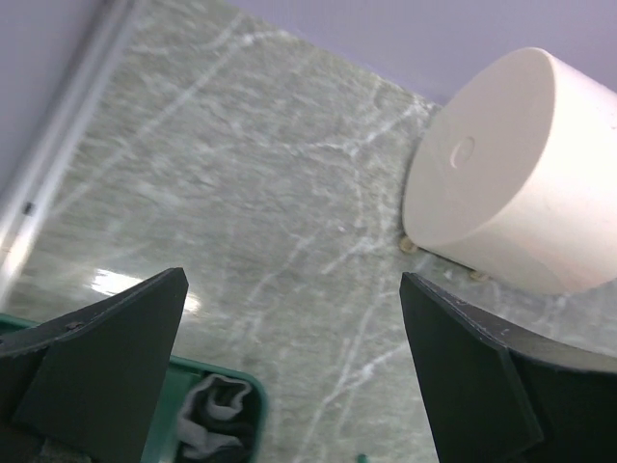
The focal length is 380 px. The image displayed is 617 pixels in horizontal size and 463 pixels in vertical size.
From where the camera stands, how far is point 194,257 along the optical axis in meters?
0.423

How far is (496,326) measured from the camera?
0.090 m

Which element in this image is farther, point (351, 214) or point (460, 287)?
point (460, 287)

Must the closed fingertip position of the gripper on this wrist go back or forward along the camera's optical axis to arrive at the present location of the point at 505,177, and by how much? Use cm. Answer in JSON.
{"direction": "forward", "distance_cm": 20.0}

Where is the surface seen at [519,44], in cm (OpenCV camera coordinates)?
(29.3, -26.1, 51.5)

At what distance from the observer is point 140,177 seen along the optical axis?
424 mm

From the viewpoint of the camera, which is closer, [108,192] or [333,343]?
[108,192]

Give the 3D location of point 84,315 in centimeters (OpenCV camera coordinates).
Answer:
(-5.6, 2.1, 9.4)

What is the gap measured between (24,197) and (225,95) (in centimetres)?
25.7

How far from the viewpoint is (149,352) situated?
11.7 cm

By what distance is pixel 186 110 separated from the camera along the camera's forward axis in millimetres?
465

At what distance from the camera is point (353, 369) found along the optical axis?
17.95 inches

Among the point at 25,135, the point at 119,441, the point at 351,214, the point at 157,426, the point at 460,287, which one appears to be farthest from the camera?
the point at 460,287

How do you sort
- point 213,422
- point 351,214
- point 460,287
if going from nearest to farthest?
point 213,422
point 351,214
point 460,287

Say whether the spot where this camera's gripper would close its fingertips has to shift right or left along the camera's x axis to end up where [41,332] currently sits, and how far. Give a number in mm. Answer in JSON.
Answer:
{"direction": "left", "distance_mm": 53}

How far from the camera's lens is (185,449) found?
0.312 m

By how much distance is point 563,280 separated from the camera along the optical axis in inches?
16.04

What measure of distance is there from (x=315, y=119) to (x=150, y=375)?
18.36 inches

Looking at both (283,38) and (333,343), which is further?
(283,38)

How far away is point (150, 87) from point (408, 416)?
514 mm

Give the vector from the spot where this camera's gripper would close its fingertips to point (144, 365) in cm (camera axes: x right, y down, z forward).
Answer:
(-4.3, 2.2, -3.6)

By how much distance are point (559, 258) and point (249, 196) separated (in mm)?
345

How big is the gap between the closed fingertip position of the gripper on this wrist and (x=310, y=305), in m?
0.316

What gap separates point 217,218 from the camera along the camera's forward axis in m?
0.444

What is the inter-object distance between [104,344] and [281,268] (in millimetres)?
366

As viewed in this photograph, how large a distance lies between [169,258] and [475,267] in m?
0.359

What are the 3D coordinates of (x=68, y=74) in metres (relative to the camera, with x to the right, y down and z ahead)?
(-0.285, -0.190, 0.446)
